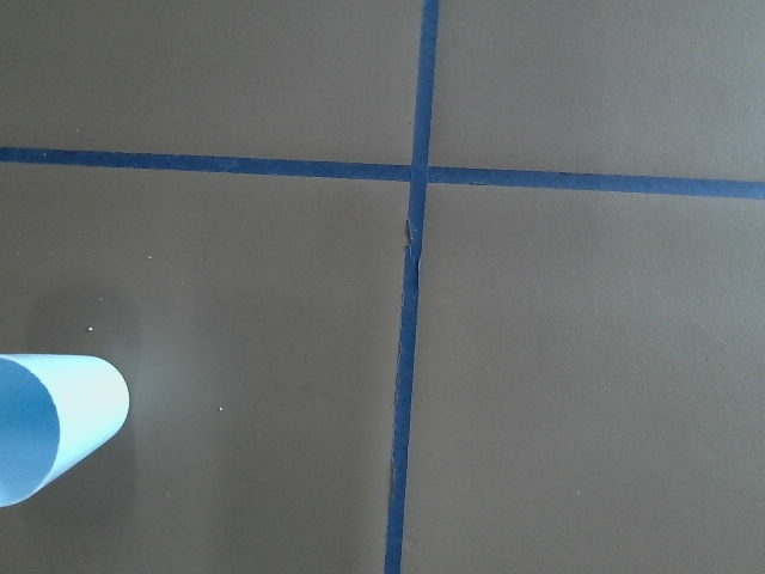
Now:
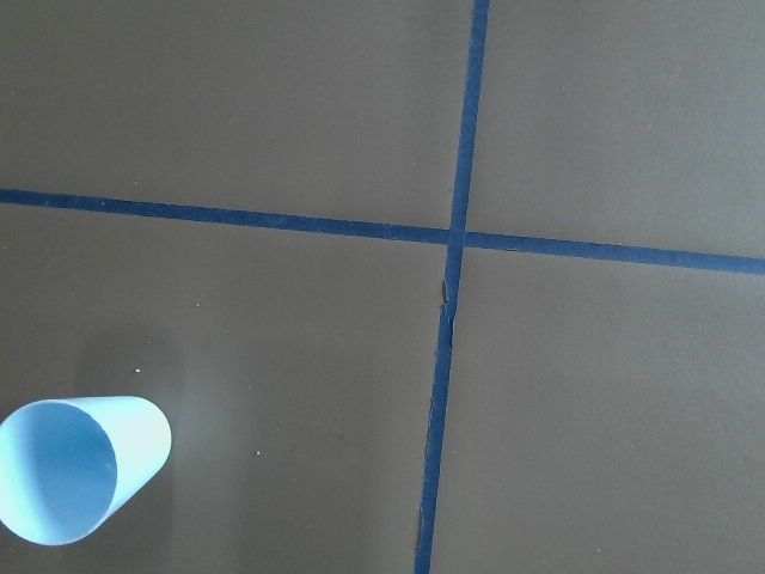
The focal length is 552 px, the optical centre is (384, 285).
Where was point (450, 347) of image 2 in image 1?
[416, 289]
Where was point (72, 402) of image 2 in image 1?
[14, 357]
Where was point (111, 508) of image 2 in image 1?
[57, 468]
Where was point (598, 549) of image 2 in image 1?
[577, 492]
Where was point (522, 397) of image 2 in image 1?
[494, 338]
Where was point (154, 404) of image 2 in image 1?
[110, 363]
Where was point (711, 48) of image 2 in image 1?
out of view
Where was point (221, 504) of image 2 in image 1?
[185, 463]
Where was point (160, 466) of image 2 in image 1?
[119, 427]
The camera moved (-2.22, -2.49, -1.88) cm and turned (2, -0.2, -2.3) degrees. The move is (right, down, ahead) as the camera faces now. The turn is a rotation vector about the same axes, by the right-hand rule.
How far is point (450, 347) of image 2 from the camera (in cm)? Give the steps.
Same point in image 1: (416, 289)
Lens distortion: small
With the camera's turn undone = (416, 289) rotated by (-2, 0.2, 2.3) degrees = (417, 310)
Shift in y = 310 − 347 = -37 px
Pixels from centre = 310 − 285 = 25 px
Depth = (focal length × move down − pixels from centre × move ahead) ÷ shift = (552 × (-2.49) − 25 × (-1.88)) ÷ (-37) = (-1374.48 − (-47)) ÷ (-37) = -1327.48 ÷ (-37) = 35.9 cm
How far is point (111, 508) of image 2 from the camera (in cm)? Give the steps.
Same point in image 1: (57, 468)
Lens distortion: small
With the camera's turn undone = (57, 468) rotated by (-2, 0.2, 2.3) degrees = (48, 476)
Shift in x = 48 − 111 = -63 px
Pixels from centre = 48 − 384 = -336 px
Depth = (focal length × move right − pixels from centre × move ahead) ÷ shift = (552 × (-2.22) − (-336) × (-1.88)) ÷ (-63) = (-1225.44 − 631.68) ÷ (-63) = -1857.12 ÷ (-63) = 29.5 cm
